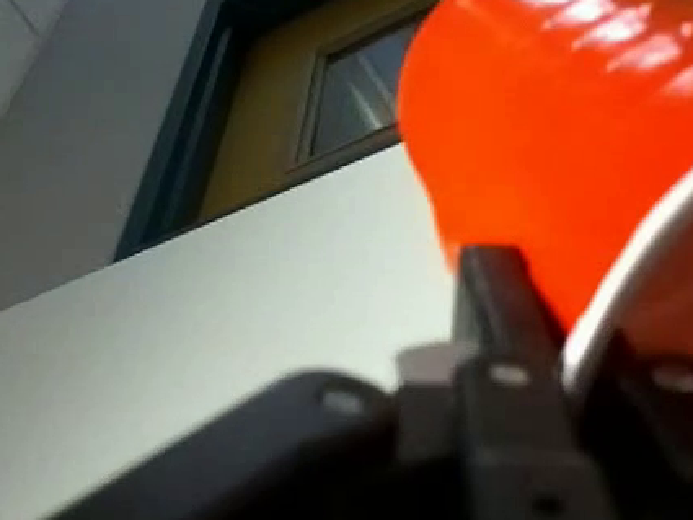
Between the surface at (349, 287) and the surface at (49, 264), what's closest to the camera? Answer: The surface at (349, 287).
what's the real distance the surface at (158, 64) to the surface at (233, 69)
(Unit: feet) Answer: 1.9 ft.
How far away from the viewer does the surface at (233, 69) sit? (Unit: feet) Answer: 13.0 ft.
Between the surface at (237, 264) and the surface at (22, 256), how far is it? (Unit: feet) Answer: 4.2 ft.
